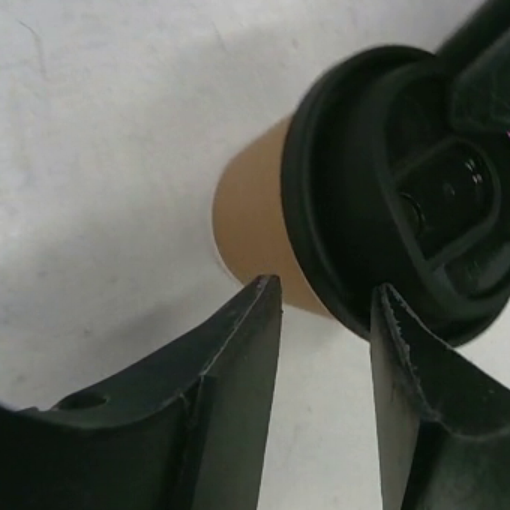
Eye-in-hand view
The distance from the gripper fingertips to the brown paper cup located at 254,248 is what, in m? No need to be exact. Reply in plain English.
The distance from the fingertips to the brown paper cup located at 254,248 is 0.05 m.
